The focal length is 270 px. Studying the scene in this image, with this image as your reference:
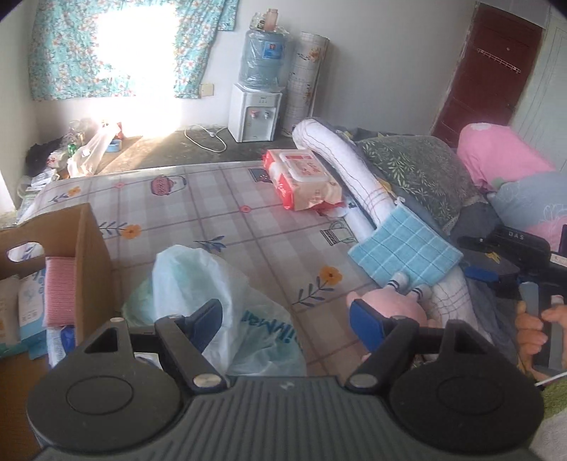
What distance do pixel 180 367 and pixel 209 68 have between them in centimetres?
186.2

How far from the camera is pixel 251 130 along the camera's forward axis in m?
1.64

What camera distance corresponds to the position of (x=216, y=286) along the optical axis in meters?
0.24

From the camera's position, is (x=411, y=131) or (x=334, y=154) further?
(x=411, y=131)

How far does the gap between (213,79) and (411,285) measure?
1755mm

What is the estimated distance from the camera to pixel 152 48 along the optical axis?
116.0 cm

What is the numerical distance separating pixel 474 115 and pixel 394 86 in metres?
0.89

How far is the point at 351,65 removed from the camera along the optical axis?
5.458ft

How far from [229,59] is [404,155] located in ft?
4.88

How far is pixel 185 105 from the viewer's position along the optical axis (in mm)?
1553

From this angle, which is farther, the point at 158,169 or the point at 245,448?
the point at 158,169

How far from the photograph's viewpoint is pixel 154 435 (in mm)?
38

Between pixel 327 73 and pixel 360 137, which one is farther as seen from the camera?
pixel 327 73

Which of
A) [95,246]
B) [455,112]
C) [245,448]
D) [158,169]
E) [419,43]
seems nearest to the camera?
[245,448]

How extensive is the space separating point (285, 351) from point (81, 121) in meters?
1.98

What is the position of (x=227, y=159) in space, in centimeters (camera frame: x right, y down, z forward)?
(-35.1, -48.6, 149.4)

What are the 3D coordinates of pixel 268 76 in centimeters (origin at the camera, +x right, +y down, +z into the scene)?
(-11.5, -101.2, 140.0)

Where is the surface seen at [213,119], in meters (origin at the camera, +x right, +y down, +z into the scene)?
(-0.527, -0.871, 1.710)

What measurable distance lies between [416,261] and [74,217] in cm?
49.4

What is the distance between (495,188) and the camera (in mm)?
622

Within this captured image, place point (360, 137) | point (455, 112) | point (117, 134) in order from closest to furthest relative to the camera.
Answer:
point (360, 137) < point (117, 134) < point (455, 112)

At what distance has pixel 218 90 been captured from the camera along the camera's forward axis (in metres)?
1.56

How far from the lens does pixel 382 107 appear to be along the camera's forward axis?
206.0 cm
